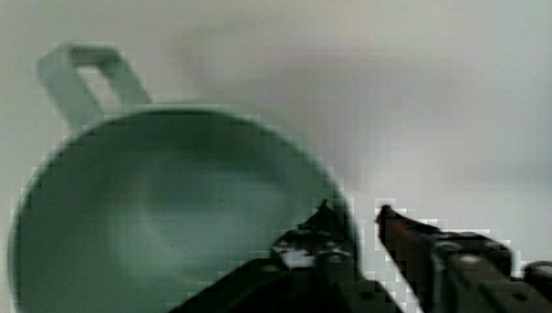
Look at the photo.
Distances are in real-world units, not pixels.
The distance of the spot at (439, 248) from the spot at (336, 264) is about 0.038 m.
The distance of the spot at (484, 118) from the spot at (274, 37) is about 0.114 m.
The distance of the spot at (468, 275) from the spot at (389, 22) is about 0.141 m.
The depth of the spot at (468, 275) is 0.107 m.
